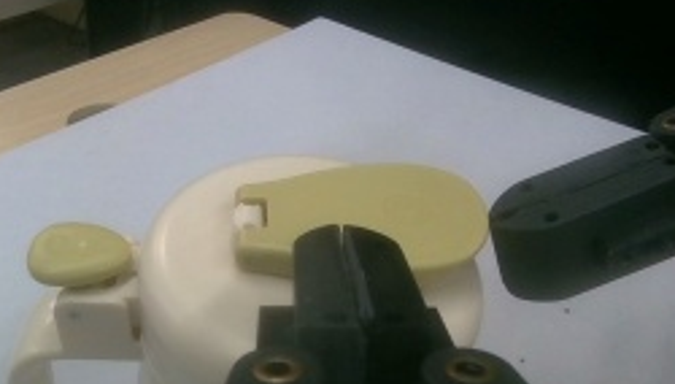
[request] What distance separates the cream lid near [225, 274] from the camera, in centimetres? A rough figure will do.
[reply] 12cm.
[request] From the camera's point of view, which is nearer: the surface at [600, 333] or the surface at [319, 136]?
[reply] The surface at [600, 333].
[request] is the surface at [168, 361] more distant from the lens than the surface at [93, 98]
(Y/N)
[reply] N.
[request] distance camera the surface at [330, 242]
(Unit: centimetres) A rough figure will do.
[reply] 10cm.
